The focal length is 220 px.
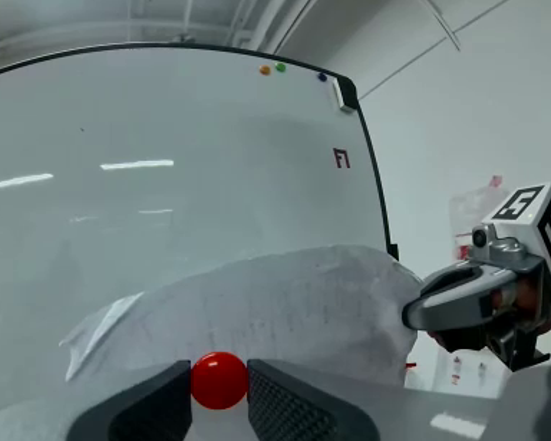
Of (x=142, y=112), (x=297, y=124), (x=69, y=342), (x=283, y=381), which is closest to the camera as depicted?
(x=283, y=381)

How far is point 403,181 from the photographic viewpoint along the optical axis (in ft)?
4.283

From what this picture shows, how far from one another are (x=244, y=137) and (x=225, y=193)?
153mm

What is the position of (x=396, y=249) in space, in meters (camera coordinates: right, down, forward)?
(0.383, 0.079, 0.667)

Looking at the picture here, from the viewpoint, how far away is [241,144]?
1.641 feet

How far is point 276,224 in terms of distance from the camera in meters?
0.496

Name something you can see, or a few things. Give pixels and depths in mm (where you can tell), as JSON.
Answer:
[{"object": "sheet", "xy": [261, 309]}, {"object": "small red ball magnet", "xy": [220, 379], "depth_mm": 82}]

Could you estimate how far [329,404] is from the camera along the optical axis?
5.3 centimetres

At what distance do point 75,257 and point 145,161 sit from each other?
241 millimetres

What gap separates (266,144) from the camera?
1.741 ft

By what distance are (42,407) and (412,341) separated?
0.659 meters

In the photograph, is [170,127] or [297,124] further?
[297,124]

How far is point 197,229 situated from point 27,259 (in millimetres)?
360

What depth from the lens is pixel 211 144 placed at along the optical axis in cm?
46.6

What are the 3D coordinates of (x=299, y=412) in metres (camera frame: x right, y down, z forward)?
(0.012, 0.063, 0.057)

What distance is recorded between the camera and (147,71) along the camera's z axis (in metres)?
0.434

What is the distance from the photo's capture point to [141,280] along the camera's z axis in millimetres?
340

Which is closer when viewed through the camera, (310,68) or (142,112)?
(142,112)
